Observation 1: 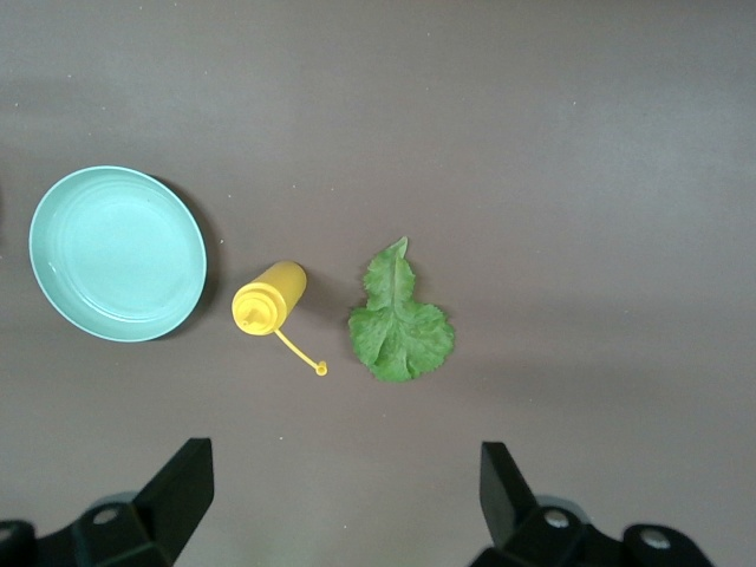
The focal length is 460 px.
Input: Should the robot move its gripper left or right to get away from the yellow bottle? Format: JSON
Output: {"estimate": "right"}
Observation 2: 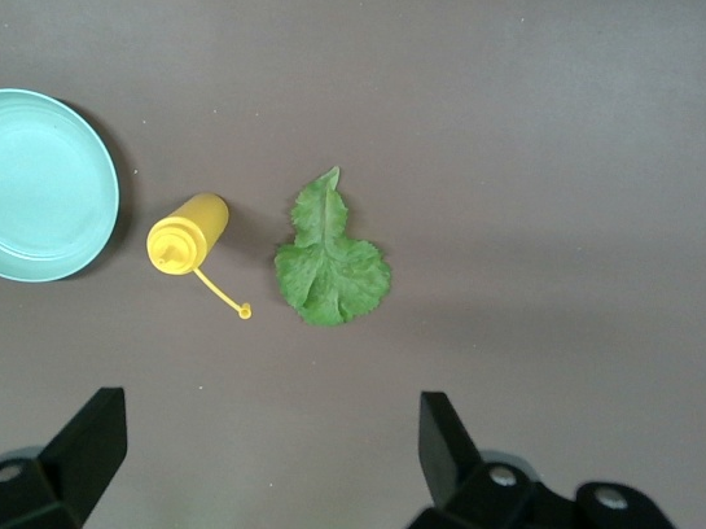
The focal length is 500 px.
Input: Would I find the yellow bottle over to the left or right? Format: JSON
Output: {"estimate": "left"}
